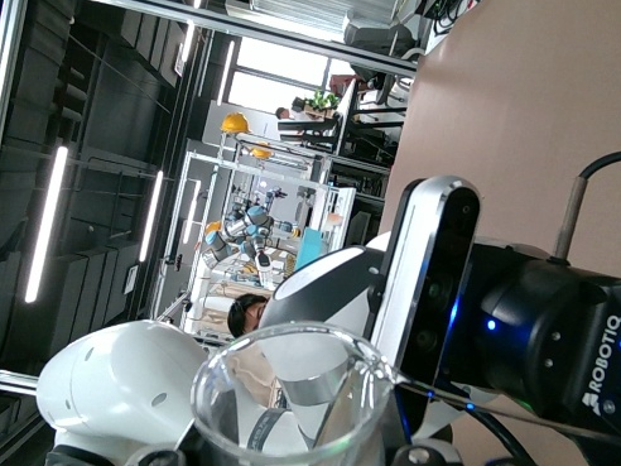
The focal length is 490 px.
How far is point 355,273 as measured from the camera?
330mm

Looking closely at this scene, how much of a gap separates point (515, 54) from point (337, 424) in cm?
73.0

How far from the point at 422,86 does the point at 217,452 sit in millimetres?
1322

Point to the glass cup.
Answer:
(297, 433)

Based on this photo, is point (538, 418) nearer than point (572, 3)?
Yes

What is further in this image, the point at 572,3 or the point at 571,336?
the point at 572,3

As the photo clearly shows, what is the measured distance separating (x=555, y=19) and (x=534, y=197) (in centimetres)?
24.6

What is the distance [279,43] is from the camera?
142.9cm

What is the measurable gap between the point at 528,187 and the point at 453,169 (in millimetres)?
307

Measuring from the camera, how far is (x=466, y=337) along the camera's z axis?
24.8cm

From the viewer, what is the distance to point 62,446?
0.481 metres

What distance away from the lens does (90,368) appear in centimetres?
44.0

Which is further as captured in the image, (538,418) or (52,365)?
(52,365)

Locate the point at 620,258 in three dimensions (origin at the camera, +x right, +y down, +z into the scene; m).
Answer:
(0.268, 0.022, 0.406)

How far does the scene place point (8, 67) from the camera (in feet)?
4.498

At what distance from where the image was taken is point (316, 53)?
143.5 cm

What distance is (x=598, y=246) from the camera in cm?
43.8

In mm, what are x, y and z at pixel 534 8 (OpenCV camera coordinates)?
(329, -330, 695)
